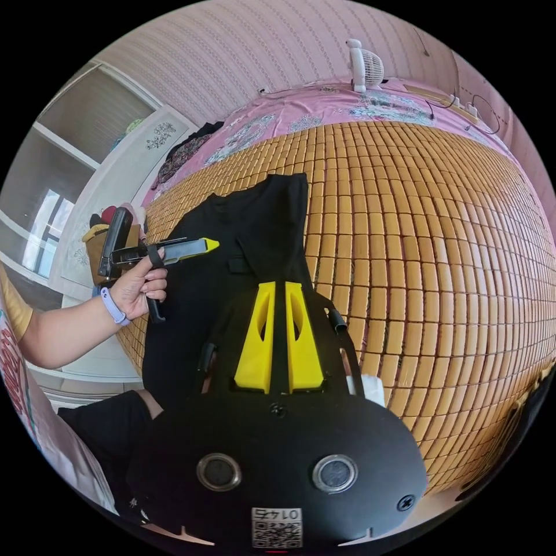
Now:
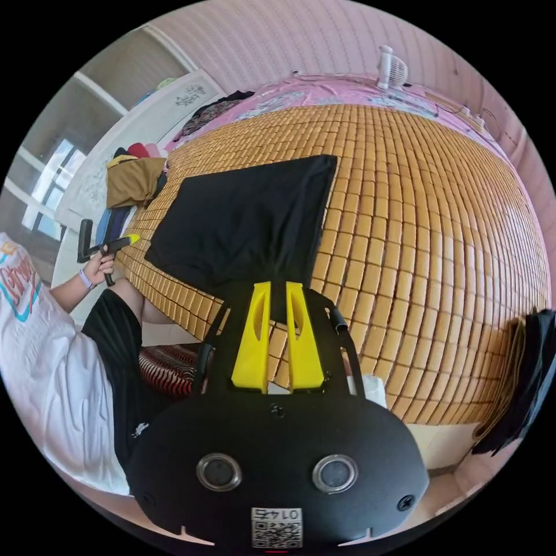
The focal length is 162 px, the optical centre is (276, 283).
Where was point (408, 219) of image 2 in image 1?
[426, 348]
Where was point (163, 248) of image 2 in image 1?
[155, 351]
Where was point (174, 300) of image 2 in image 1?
hidden
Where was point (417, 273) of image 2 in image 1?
[422, 414]
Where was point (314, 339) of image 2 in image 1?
on the gripper
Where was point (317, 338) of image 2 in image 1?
on the gripper
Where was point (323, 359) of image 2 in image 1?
on the gripper
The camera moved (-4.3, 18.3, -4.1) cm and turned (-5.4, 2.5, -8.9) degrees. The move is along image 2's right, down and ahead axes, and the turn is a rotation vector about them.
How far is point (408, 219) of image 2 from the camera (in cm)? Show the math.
Match in image 1: (426, 348)
Lens distortion: too large to triangulate
Estimated depth ≈ 18.6 cm
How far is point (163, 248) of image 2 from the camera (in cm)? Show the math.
Match in image 1: (155, 351)
Lens distortion: too large to triangulate
Estimated depth ≈ 36.0 cm
